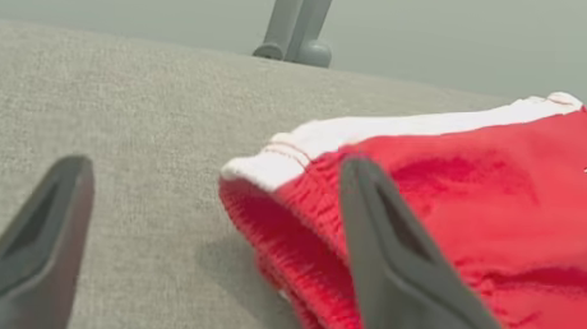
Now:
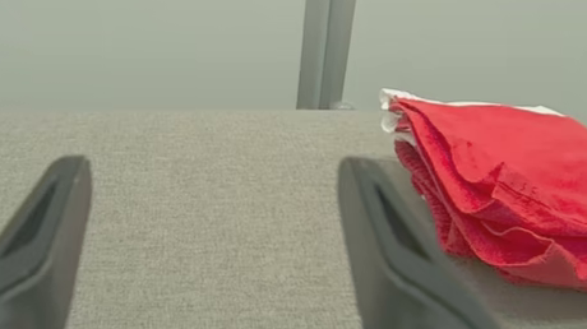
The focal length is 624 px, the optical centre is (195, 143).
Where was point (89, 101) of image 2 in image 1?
out of view
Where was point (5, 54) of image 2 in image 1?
out of view
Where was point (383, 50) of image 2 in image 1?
out of view
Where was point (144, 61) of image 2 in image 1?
out of view
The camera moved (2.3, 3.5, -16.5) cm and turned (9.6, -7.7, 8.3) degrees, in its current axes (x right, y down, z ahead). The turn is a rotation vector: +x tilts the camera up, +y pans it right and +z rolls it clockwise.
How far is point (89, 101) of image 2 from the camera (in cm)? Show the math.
Same point in image 1: out of view, so can't triangulate
Depth ≈ 86.0 cm
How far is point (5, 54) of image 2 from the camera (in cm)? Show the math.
Same point in image 1: out of view, so can't triangulate
Depth ≈ 82.4 cm
